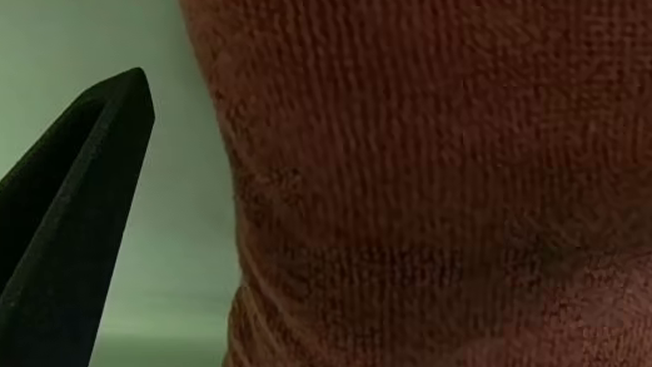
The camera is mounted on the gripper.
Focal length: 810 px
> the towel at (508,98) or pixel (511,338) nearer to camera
The towel at (508,98).
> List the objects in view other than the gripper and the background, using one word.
Towel
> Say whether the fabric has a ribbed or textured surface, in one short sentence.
Yes, the fabric has a ribbed, textured surface.
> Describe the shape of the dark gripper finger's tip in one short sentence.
It tapers to a blunt, angular point.
